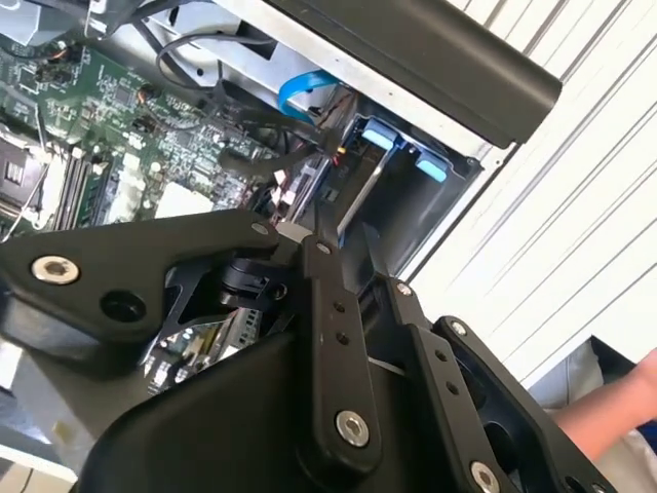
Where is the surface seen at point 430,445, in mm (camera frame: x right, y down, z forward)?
(19, 37, 74)

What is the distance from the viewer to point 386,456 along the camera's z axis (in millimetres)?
71

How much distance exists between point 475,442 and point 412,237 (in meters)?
0.18

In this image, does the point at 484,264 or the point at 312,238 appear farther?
the point at 484,264

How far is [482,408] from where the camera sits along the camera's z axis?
0.337 ft

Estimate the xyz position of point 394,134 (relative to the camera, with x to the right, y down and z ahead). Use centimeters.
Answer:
(3.4, -5.6, 20.7)

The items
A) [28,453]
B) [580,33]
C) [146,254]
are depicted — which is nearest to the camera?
[146,254]

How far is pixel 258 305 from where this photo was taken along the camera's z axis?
11.0cm

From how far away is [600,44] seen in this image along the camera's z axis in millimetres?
310

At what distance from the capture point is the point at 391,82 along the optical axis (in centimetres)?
18.2

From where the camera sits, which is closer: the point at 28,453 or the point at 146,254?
the point at 146,254

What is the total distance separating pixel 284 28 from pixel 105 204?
0.30m

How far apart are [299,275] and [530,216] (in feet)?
1.11

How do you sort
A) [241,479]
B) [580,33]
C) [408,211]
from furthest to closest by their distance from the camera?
[580,33] → [408,211] → [241,479]

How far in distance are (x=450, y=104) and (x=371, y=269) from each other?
9.7 cm

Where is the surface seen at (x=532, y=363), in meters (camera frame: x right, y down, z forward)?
(0.238, 0.137, 0.469)

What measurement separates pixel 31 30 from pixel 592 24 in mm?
389

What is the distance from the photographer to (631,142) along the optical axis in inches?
13.40

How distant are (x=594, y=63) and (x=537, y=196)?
0.376 ft

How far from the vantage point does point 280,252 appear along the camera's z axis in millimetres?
116

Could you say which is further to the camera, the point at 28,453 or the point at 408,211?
the point at 28,453

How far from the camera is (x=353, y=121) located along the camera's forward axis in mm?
206

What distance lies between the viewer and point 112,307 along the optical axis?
7.0 centimetres
